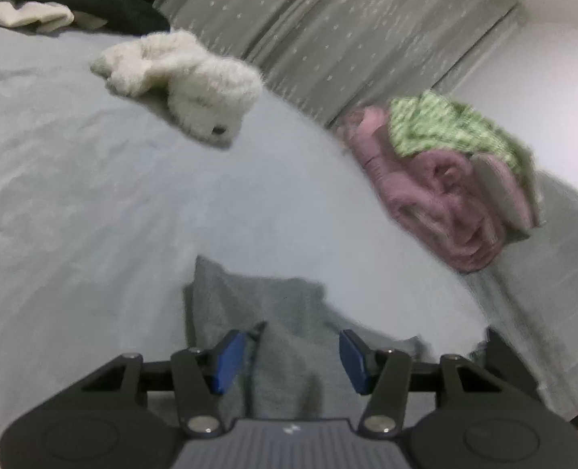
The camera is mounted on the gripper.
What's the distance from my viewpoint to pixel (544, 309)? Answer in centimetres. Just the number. 66.1
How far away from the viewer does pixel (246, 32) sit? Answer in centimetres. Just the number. 174.6
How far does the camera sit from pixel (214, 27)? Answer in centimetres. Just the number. 170.2
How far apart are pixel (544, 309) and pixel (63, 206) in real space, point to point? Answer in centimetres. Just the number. 109.1
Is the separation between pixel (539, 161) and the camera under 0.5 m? nope
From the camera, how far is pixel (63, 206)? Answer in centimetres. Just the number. 15.6
